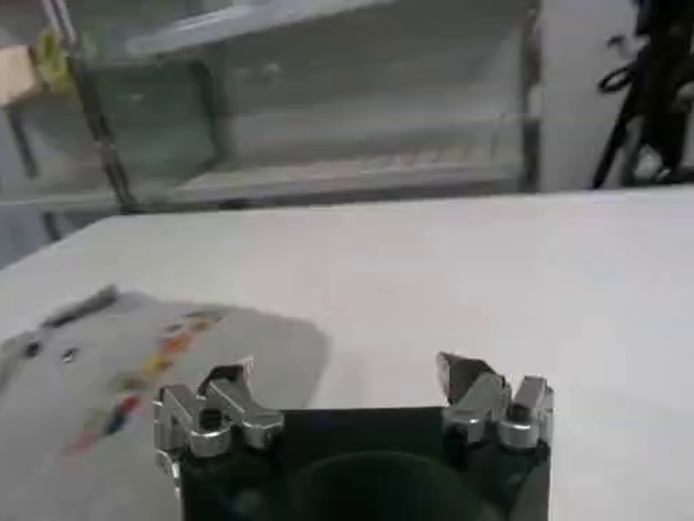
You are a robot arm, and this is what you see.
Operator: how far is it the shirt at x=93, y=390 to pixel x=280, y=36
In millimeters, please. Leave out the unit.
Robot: 1254
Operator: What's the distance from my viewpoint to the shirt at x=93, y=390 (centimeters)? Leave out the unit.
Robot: 31.4
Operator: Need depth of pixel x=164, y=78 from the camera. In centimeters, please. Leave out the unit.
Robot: 132.8
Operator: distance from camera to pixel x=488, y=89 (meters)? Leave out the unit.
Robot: 1.230
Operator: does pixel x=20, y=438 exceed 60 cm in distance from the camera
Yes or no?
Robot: no
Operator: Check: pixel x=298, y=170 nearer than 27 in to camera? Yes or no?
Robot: no
